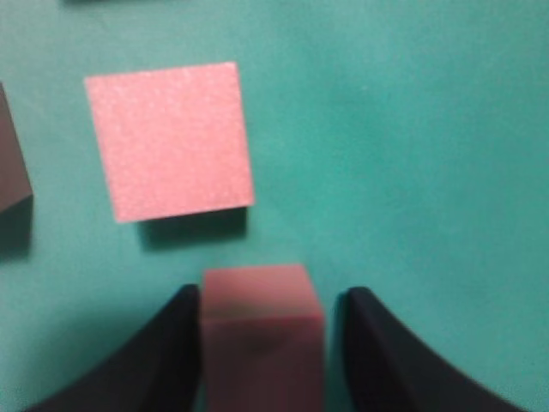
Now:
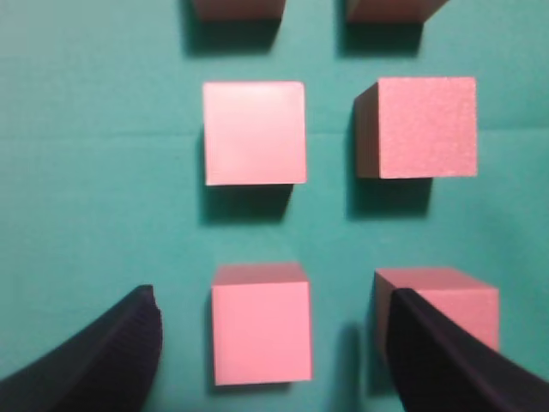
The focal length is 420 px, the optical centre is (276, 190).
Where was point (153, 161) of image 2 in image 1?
out of view
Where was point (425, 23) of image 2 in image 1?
out of view
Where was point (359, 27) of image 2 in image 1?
out of view
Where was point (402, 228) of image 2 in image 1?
[154, 19]
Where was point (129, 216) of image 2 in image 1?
out of view
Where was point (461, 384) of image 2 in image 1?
on the gripper
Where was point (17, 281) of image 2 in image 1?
out of view
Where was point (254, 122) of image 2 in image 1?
out of view
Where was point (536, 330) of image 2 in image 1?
[358, 148]
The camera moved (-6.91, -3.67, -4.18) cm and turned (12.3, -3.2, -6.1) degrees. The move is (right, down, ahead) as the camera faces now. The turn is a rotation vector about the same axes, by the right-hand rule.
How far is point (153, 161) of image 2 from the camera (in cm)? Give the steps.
Same point in image 1: out of view, so can't triangulate
Depth by eye: about 15.4 cm
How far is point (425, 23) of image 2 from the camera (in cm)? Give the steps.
Same point in image 1: out of view, so can't triangulate
Depth by eye: about 15.7 cm
